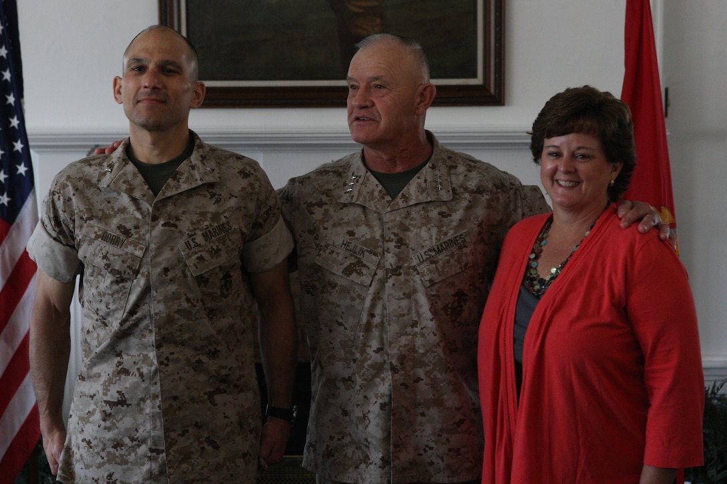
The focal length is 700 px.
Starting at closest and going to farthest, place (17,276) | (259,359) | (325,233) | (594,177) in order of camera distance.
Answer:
(594,177)
(325,233)
(17,276)
(259,359)

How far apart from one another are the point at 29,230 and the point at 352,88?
4.82 feet

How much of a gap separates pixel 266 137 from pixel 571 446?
2.13m

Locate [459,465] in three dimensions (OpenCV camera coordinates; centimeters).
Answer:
(24, 55, 172)

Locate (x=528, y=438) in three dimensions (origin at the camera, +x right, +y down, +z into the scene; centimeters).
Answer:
(34, 40, 143)

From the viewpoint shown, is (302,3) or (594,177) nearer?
(594,177)

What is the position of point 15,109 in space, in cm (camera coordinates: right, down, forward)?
(-131, -50, 262)

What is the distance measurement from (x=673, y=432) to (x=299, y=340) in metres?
2.04

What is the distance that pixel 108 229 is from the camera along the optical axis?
5.08 feet

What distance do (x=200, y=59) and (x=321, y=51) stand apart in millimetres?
566

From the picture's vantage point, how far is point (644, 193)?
2779mm

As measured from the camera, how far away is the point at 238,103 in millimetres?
3238

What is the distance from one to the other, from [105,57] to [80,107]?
26 cm

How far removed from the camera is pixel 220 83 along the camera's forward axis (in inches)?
127

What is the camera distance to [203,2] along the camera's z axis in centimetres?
323

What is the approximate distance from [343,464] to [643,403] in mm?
740

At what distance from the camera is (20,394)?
258cm

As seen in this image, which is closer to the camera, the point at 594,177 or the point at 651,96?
the point at 594,177

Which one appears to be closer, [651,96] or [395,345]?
[395,345]

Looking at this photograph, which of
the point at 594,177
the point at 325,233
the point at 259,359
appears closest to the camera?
the point at 594,177

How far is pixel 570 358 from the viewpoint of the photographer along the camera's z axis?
1382 mm

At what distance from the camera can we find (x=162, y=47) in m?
1.60

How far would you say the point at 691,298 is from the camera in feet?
4.49
